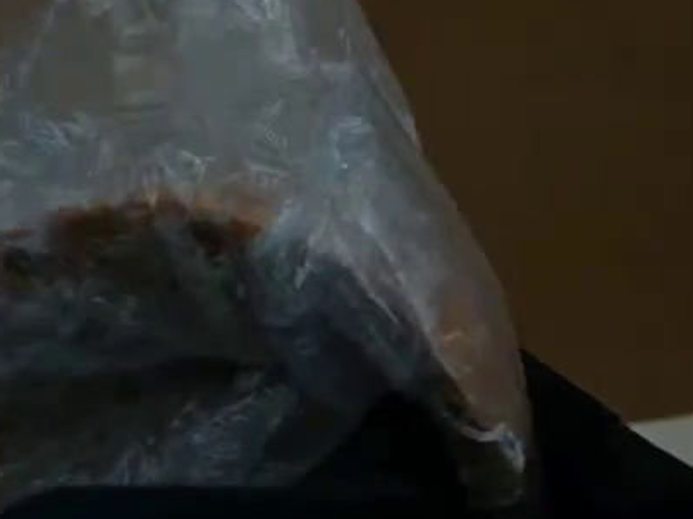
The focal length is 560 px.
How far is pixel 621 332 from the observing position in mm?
183

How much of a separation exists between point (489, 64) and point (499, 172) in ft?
0.13

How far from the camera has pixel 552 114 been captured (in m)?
0.19

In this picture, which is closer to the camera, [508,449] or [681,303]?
[508,449]

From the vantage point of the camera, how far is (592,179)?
0.18 metres

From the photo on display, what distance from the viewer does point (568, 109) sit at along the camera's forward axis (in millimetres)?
185

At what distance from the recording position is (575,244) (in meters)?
0.19

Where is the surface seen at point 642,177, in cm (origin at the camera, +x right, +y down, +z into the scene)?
(9.4, -2.6, 16.7)

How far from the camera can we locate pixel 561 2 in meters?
0.18

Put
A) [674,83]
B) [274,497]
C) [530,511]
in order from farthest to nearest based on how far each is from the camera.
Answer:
[674,83]
[530,511]
[274,497]

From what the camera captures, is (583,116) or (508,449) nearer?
(508,449)

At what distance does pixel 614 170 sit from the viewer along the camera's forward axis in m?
0.17

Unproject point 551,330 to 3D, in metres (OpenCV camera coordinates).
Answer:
(0.081, 0.028, 0.211)

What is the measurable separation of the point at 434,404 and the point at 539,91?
0.503 feet

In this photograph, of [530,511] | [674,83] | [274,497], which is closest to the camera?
[274,497]

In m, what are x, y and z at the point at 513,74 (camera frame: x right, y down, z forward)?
(0.061, -0.067, 0.199)

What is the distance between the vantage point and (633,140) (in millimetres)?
168

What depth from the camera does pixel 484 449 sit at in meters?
0.07

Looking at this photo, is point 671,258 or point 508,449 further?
point 671,258

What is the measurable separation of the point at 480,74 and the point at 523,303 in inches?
3.59

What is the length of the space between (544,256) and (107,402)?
0.16 metres

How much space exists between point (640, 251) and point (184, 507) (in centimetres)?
17.3

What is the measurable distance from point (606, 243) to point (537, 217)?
0.03m
